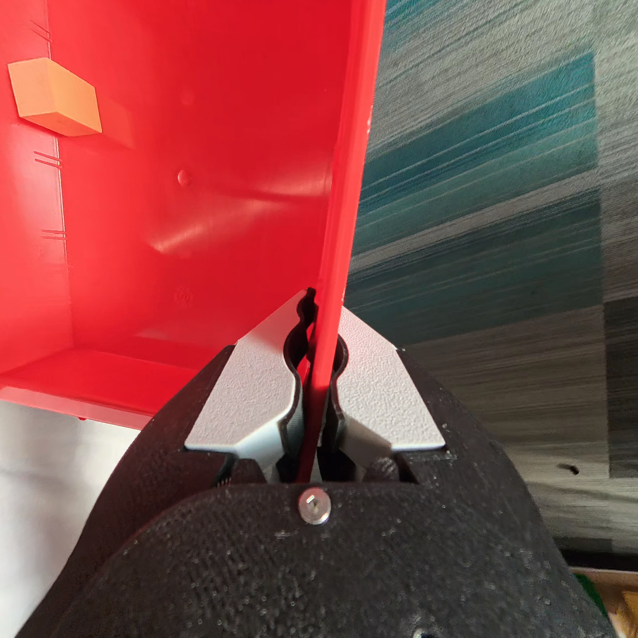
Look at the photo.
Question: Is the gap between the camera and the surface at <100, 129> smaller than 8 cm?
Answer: No.

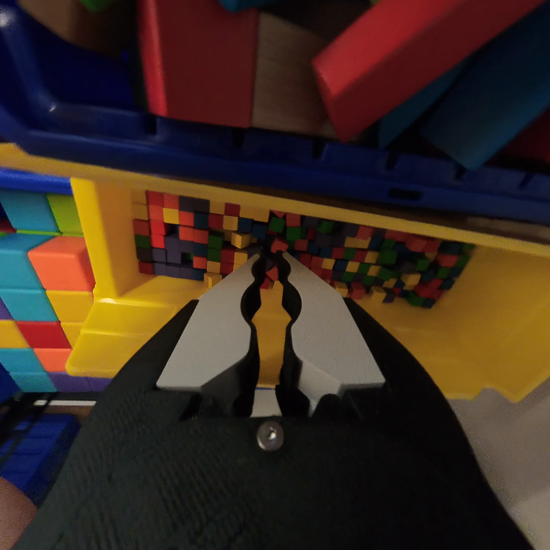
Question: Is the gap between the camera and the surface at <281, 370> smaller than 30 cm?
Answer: Yes.

